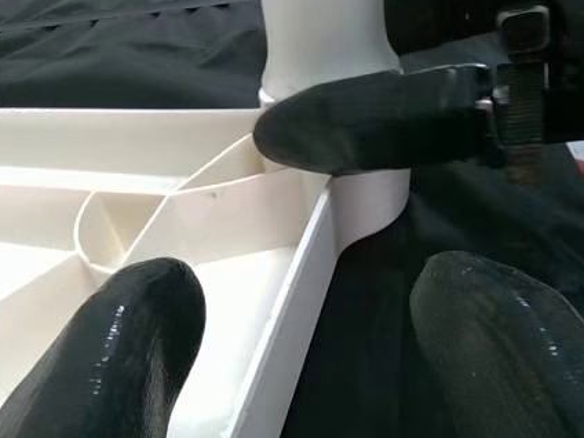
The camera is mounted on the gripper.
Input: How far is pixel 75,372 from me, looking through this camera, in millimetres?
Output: roughly 60 mm
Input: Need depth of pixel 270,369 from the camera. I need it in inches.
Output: roughly 4.8 in
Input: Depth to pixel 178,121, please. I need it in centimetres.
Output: roughly 21.6 cm
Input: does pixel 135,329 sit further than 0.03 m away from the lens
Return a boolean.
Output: true
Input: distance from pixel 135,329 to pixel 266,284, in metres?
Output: roughly 0.115 m
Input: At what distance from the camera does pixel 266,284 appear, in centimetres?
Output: roughly 18.2 cm
